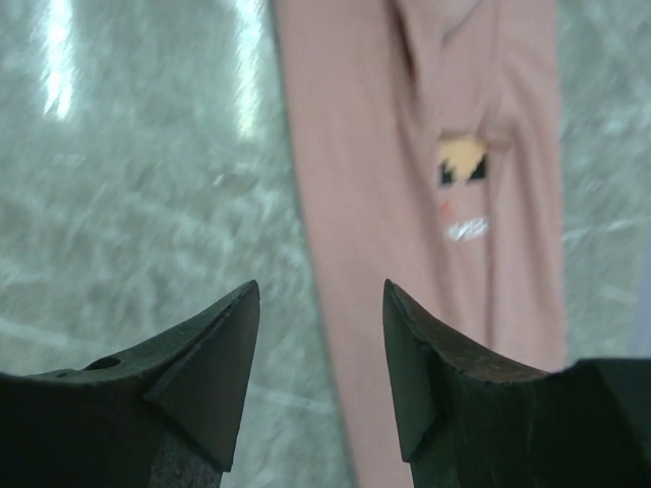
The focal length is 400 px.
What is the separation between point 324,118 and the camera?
293 mm

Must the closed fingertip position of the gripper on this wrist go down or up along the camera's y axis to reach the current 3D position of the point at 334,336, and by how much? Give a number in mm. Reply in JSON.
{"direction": "down", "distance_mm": 58}

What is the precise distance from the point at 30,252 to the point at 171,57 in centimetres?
15.4

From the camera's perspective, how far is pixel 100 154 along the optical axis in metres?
0.255

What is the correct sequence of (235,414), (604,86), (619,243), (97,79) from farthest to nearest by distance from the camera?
(619,243) → (604,86) → (97,79) → (235,414)

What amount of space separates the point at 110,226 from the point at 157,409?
0.234m

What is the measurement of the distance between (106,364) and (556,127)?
1.286ft

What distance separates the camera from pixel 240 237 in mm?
292

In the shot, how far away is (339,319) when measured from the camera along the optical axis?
32.3 centimetres

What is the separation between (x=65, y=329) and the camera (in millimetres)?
264

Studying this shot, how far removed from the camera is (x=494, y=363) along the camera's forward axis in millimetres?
75

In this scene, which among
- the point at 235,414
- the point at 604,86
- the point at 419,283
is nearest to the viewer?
the point at 235,414

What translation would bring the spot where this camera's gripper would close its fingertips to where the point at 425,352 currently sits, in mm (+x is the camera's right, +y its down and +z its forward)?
(24, 4, -67)

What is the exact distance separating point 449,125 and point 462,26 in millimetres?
76

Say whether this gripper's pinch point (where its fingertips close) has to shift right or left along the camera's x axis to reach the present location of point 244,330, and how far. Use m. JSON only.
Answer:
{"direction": "left", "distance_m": 0.022}

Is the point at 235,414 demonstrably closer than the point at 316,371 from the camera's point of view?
Yes

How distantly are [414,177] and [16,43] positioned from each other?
0.902 ft

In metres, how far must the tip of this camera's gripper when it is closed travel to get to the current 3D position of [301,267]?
0.161

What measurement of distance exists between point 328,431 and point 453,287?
16.5cm

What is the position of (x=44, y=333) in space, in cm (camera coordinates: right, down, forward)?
(-19.1, 6.1, 26.1)

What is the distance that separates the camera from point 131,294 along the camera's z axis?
27.4cm

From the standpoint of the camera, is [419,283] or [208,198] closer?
[208,198]

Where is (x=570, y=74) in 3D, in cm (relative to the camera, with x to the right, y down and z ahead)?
(21.7, -15.3, 36.3)

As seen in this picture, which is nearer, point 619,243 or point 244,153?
point 244,153

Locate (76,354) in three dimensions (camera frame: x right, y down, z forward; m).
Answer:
(-0.174, 0.076, 0.269)

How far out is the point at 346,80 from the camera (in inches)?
11.50

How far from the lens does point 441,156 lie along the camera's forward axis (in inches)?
12.91
